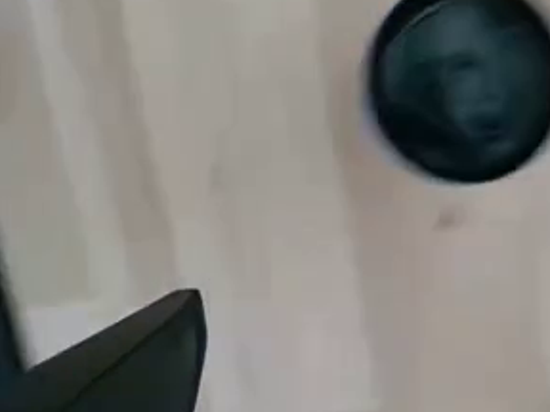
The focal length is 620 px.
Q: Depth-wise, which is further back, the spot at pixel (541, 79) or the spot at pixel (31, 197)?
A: spot at pixel (31, 197)
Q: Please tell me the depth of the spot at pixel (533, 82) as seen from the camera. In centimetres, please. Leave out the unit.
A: 29.7
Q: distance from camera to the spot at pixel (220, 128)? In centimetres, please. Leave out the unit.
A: 32.4
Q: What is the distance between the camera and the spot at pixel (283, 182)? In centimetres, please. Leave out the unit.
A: 32.4
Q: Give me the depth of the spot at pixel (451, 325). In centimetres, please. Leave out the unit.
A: 32.3
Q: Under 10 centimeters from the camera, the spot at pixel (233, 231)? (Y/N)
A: N
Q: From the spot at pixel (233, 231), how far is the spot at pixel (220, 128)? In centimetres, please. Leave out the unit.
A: 5.4
